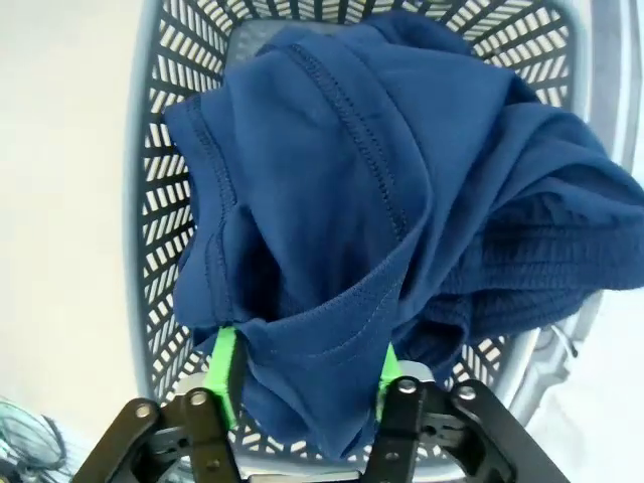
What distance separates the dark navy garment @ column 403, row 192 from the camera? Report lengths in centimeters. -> About 13.1 centimeters.
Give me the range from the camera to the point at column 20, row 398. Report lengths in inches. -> About 14.3 inches from the camera.
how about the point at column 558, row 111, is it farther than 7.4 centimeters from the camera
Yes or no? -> yes
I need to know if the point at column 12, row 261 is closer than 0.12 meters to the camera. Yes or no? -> no
